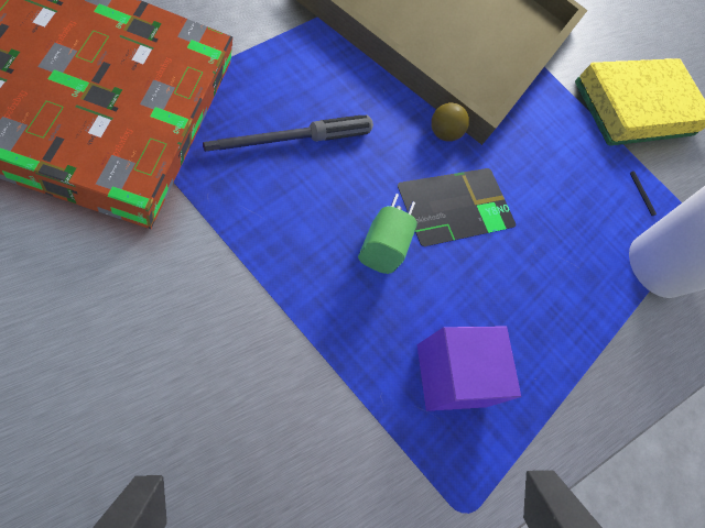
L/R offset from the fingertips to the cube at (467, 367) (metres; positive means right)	0.071
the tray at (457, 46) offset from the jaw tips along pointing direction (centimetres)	40.2
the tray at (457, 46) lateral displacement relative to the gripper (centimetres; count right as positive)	10.1
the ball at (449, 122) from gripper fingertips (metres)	0.344
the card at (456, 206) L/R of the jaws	right
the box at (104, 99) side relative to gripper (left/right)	left
